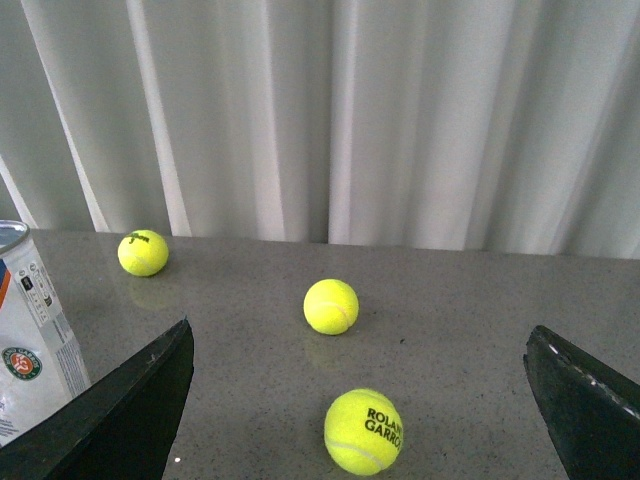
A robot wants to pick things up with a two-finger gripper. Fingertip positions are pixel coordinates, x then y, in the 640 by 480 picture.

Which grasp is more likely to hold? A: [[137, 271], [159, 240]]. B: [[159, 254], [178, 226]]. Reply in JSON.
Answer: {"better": "A", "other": "finger_hits_object"}

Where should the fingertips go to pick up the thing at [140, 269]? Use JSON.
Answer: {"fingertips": [[111, 257], [174, 252]]}

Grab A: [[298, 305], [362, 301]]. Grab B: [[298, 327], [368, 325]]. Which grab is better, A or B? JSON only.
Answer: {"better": "A", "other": "slips"}

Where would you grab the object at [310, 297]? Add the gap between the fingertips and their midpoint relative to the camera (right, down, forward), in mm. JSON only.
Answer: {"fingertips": [[299, 310], [361, 303]], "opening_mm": 77, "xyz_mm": [13, 77, 493]}

